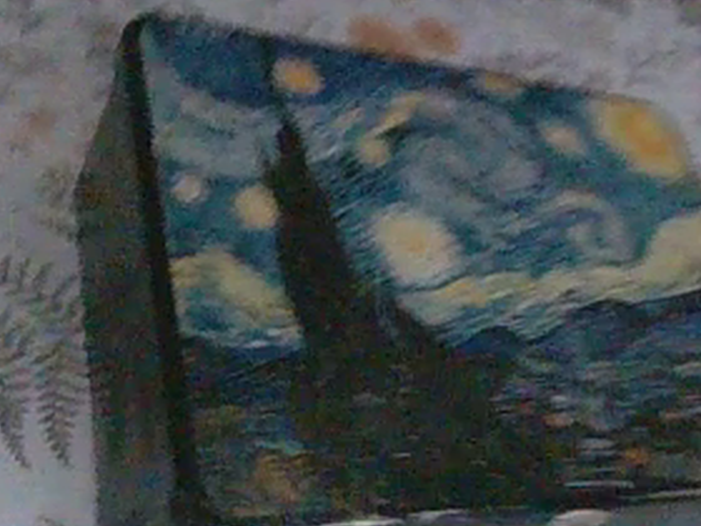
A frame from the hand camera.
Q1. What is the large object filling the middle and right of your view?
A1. It is a box-like object with a swirling night-sky painting on it.

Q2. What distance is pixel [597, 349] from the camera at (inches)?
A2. approx. 12.8 inches

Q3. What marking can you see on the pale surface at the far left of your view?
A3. Fern-like leaf prints

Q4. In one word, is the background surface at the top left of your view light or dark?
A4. Light

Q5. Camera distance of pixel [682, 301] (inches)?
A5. approx. 14.1 inches

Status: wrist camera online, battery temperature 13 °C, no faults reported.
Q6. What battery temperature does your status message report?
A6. 13 °C

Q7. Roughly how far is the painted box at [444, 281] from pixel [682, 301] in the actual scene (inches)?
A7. approx. 4.1 inches

